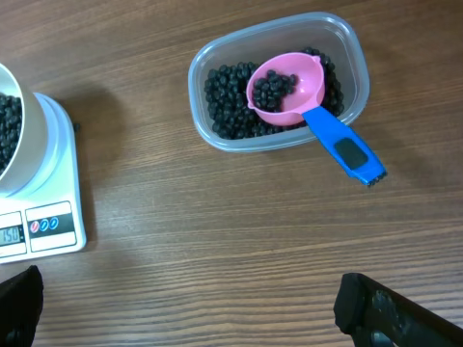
end effector lateral offset to the pink scoop at (286, 88) (centimetres): 9.5 right
camera range to the pink scoop at (286, 88) (centimetres): 32.7
Wrist-cam up/down from the tool axis toward the pink scoop at (286, 88): up
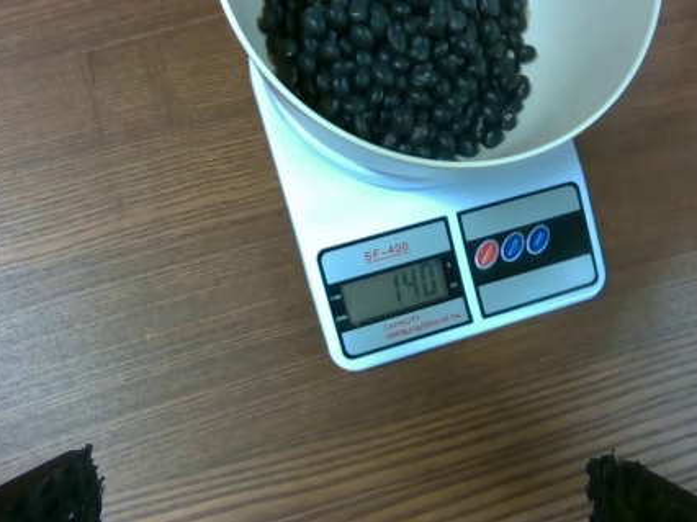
end effector lateral offset to the scale at (365, 342) (centimetres): 0.4 right
camera range to the bowl at (604, 99) (centimetres): 19.1
Wrist-cam up/down from the tool axis toward the bowl at (604, 99): up
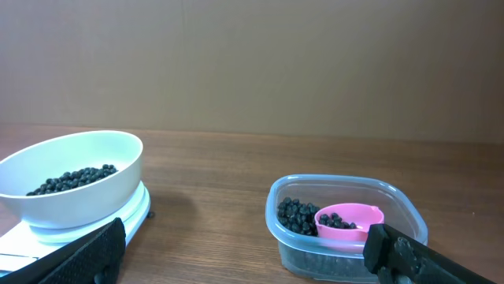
end effector lateral offset to the scale at (138, 209) (centimetres): 15.3 left
camera range to the tub at (355, 260) (centimetres): 23.9
Wrist-cam up/down from the tool axis toward the tub at (355, 260): down
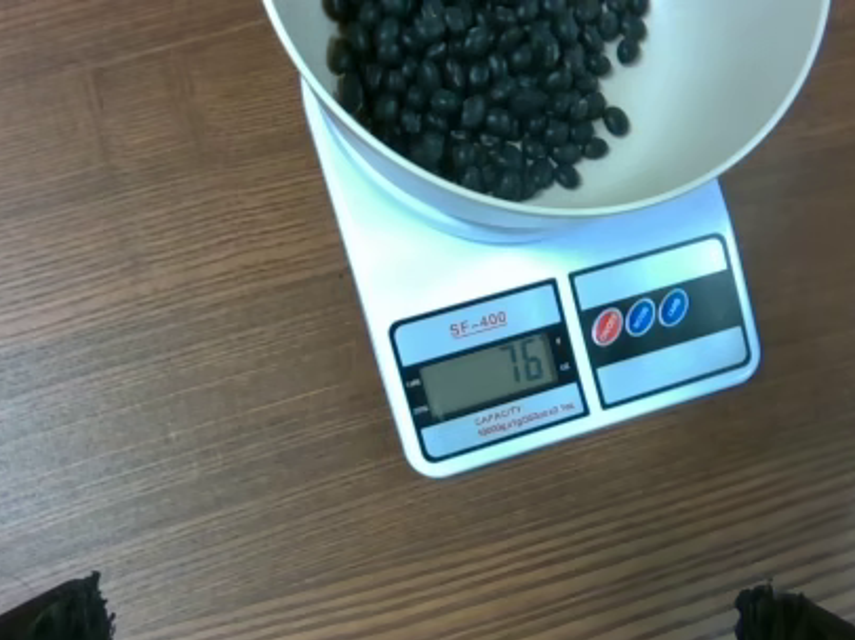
end effector lateral offset to the display at (491, 380) (centimetres): 1.9 right
camera range to the display at (491, 380) (centimetres): 26.3
